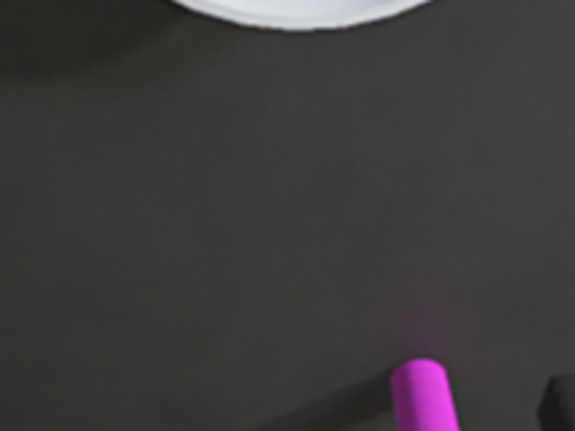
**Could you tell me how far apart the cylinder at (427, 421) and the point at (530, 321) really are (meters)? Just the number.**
0.065

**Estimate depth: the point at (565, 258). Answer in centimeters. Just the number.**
28.8

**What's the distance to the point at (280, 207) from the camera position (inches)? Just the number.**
10.8

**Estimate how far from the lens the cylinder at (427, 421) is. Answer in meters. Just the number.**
0.290

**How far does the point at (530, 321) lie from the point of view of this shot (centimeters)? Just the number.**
30.7

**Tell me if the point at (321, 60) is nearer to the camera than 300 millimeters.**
Yes

